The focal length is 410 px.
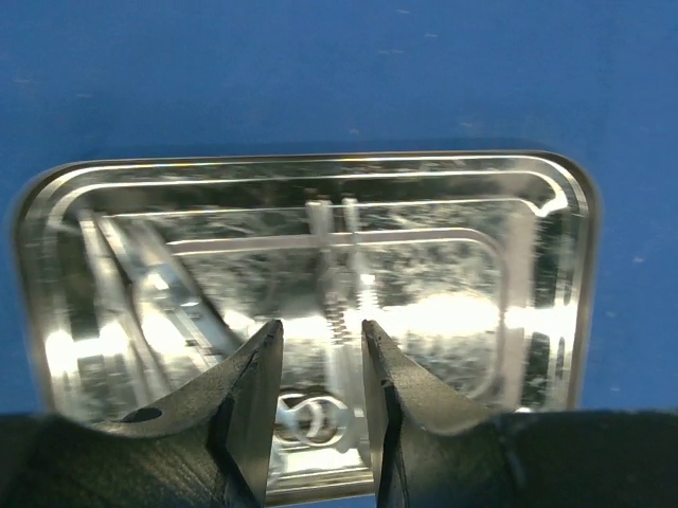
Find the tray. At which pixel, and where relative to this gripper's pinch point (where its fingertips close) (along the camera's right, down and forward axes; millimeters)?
[318, 161], offset (-3, -64, 21)

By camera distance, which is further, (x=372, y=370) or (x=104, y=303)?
(x=104, y=303)

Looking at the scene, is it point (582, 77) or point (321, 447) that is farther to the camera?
point (321, 447)

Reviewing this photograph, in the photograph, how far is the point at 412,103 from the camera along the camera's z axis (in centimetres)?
17.1

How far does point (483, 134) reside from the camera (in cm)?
17.8

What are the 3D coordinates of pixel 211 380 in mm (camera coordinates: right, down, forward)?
(-30, 27, 91)

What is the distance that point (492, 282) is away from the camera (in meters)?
0.196

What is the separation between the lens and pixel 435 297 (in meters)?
0.194

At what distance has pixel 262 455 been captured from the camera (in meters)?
0.104

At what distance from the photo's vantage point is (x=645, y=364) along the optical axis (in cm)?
21.6

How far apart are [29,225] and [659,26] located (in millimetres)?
274

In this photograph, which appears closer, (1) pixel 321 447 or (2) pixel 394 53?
(2) pixel 394 53

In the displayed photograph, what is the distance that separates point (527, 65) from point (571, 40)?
0.022m

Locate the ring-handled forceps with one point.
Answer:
[337,291]

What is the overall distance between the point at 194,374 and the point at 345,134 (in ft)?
0.410

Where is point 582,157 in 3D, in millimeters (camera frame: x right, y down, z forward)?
(107, -46, 186)

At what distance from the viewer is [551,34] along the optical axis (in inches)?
6.77

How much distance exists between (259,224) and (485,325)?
11.8cm

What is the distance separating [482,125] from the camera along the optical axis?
0.581 feet
